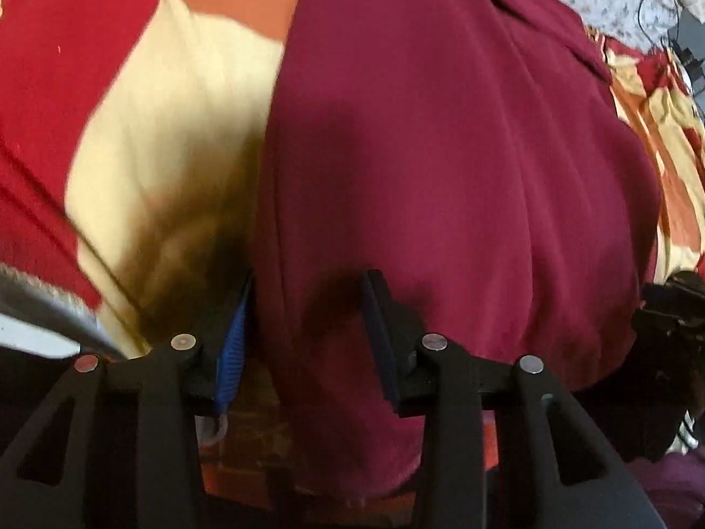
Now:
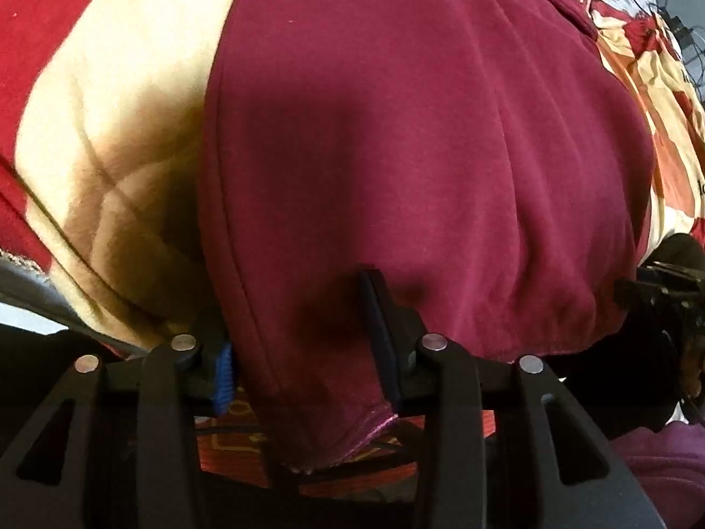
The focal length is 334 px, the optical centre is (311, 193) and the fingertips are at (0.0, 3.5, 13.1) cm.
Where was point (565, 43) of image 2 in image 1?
[582, 93]
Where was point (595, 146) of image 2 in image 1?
[604, 188]
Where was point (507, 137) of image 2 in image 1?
[523, 179]
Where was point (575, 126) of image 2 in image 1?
[586, 170]
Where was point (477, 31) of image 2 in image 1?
[500, 82]
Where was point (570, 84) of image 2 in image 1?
[583, 132]
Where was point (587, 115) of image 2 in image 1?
[598, 159]
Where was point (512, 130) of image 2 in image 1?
[528, 173]
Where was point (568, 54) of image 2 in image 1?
[584, 105]
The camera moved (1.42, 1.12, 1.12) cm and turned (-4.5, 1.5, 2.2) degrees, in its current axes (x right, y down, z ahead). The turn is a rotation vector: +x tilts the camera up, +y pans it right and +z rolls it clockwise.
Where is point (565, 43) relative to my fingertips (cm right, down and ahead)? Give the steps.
Match in image 1: (582, 93)
Lens distortion: too large to triangulate
Estimated depth ~ 17.1 cm
Right of the camera ~ 18.5 cm
Down from the camera ~ -10.9 cm
Offset = (right, down, depth) - fingertips = (18.5, -10.9, 17.1) - (0.0, 3.5, 13.1) = (18.5, -14.4, 4.0) cm
Would closing now pinch that exact spot? no
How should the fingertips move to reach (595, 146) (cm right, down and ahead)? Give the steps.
Match in image 1: (604, 188)
Lens distortion: too large to triangulate
Estimated depth ~ 16.3 cm
Right of the camera ~ 19.3 cm
Down from the camera ~ -3.2 cm
Offset = (right, down, depth) - fingertips = (19.3, -3.2, 16.3) - (0.0, 3.5, 13.1) = (19.3, -6.7, 3.2) cm
Would closing now pinch that exact spot? no
